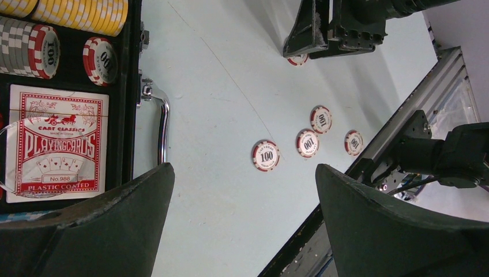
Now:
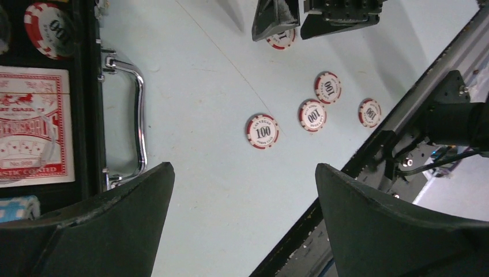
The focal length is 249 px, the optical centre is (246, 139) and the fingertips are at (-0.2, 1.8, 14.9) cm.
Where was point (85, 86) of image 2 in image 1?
[126, 111]
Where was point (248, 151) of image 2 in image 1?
[253, 173]
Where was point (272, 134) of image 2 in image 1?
[274, 158]
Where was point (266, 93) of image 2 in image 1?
[271, 122]
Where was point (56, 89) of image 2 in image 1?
[97, 112]
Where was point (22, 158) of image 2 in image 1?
[61, 174]
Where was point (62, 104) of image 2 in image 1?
[101, 125]
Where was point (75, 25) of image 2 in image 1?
[122, 57]
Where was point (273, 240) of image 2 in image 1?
[268, 257]
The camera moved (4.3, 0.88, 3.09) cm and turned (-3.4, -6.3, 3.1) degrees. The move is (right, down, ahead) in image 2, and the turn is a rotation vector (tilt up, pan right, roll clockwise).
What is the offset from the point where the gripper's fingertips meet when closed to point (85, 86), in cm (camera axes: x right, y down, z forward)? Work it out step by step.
Same point in image 1: (126, 111)
Lens distortion: small
With the camera's turn undone = (126, 111) rotated by (3.4, 6.3, -3.1) degrees = (156, 103)
Disparity in x = 156 − 85 = 71 px
Pixels from centre = 156 − 246 = -90 px
Depth = (focal length × move right − pixels from centre × move ahead) / disparity = (249 × 4.3 − (-90) × 3.09) / 71 = (1070.7 − (-278.1)) / 71 = 1348.8 / 71 = 19.0 cm
Right of the camera ≈ -12.5 cm
Down from the camera ≈ -4.0 cm
Offset = (right, down, depth) − fingertips = (-12.5, -4.0, 19.0) − (-0.2, 1.8, 14.9) = (-12.3, -5.8, 4.1) cm
Between the fingers? no
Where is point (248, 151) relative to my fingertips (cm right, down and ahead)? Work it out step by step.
Same point in image 1: (253, 173)
Lens distortion: small
With the camera's turn undone = (253, 173) rotated by (3.4, 6.3, -3.1) degrees = (282, 157)
Disparity in x = 282 − 248 = 34 px
Pixels from centre = 282 − 246 = 36 px
Depth = (focal length × move right − pixels from centre × move ahead) / disparity = (249 × 4.3 − 36 × 3.09) / 34 = (1070.7 − 111.24) / 34 = 959.46 / 34 = 28.2 cm
Right of the camera = (x − centre x) × depth / focal length = (248 − 246) × 28.2 / 249 = 0.2 cm
Down from the camera = (y − centre y) × depth / focal length = (151 − 139) × 28.2 / 249 = 1.4 cm
Offset = (right, down, depth) − fingertips = (0.2, 1.4, 28.2) − (-0.2, 1.8, 14.9) = (0.4, -0.4, 13.3) cm
Between the fingers? no
